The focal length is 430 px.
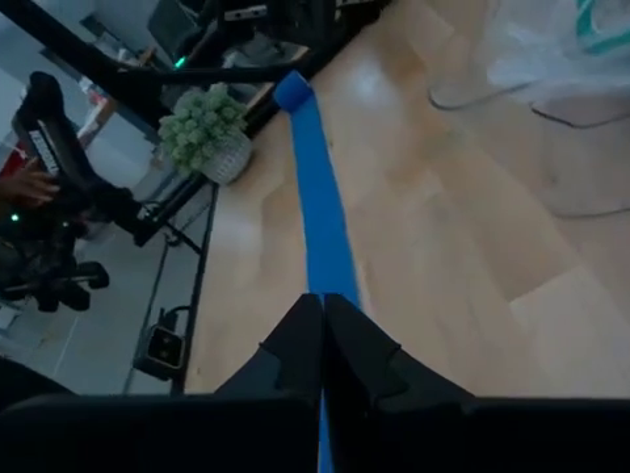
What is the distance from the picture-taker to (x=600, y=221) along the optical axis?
0.244 m

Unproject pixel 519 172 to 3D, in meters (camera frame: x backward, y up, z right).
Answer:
(-0.303, 0.044, 0.140)

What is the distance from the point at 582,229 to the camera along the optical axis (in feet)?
0.818

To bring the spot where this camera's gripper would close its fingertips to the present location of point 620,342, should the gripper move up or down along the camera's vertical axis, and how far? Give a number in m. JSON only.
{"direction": "down", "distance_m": 0.030}

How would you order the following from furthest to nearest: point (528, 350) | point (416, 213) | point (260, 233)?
1. point (260, 233)
2. point (416, 213)
3. point (528, 350)

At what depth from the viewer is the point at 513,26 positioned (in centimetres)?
23.3

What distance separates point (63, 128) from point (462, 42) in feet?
2.521

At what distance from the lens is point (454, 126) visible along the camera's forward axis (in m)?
0.379

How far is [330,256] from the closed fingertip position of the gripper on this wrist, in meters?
0.292

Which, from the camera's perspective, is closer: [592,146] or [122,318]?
[592,146]

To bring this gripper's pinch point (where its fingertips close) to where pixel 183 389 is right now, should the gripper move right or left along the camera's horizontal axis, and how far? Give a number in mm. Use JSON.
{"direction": "left", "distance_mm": 147}

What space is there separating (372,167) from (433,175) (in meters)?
0.088

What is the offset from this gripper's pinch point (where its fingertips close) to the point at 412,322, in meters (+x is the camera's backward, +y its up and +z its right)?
(-0.184, -0.039, 0.064)

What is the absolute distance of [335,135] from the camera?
0.532 m

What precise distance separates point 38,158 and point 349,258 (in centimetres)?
76.4

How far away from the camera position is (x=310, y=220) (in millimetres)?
465

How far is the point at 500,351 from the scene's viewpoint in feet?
0.793

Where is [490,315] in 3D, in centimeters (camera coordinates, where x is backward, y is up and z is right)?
(-25.8, -4.7, 10.3)

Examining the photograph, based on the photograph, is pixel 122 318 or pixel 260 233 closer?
pixel 260 233

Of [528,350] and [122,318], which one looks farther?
[122,318]

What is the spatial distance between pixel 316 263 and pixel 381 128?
168 millimetres

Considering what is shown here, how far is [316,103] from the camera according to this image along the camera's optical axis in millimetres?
635

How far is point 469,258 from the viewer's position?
29.2 centimetres

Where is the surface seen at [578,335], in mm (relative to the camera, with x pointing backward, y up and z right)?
(-220, -49, 130)

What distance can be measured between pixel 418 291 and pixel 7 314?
564.4 cm

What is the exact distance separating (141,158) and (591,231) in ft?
14.850

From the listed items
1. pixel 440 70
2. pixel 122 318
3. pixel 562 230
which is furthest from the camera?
pixel 122 318
